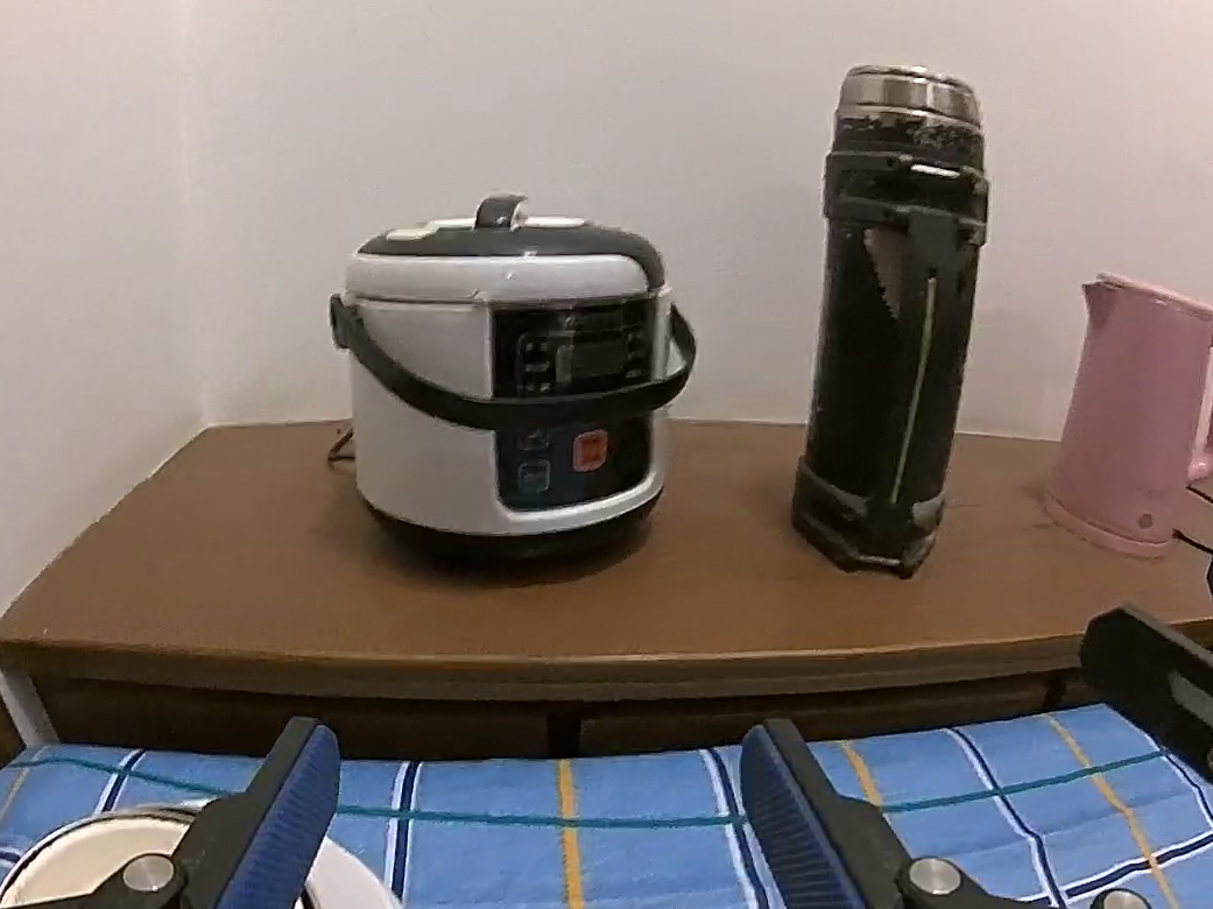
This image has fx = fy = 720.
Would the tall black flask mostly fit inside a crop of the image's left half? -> No.
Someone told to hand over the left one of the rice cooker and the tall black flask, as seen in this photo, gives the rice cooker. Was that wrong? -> No.
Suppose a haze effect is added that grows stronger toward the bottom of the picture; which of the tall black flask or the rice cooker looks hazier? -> The rice cooker.
